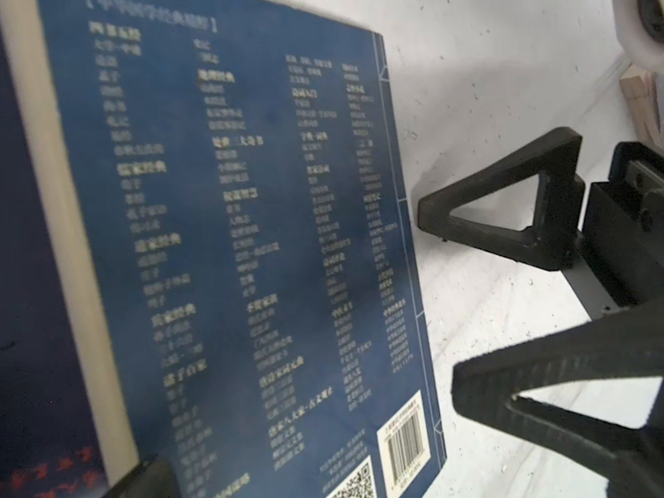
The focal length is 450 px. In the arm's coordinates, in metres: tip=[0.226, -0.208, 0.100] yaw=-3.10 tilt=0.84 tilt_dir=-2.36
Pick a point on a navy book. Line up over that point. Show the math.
Navy book: at (204, 102)
Where the gripper would land: (282, 413)
Error right in the image ≈ -0.025 m
Error up in the image ≈ 0.083 m
Image right, in the arm's axes = (cos(yaw), sin(yaw)) = (cos(-3.10), sin(-3.10)) = (-0.999, -0.042)
Image up, in the arm's axes = (-sin(yaw), cos(yaw)) = (0.042, -0.999)
Move = error right · image right + error up · image up = -0.025 · (-0.999, -0.042) + 0.083 · (0.042, -0.999) = (0.028, -0.082) m
New position = tip + move = (0.226, -0.208) + (0.028, -0.082) = (0.254, -0.290) m
Length of the move = √(0.028² + (-0.082)²) = 0.087 m
Lined up already (within 0.02 m)? 0.087 ≥ 0.02, so no
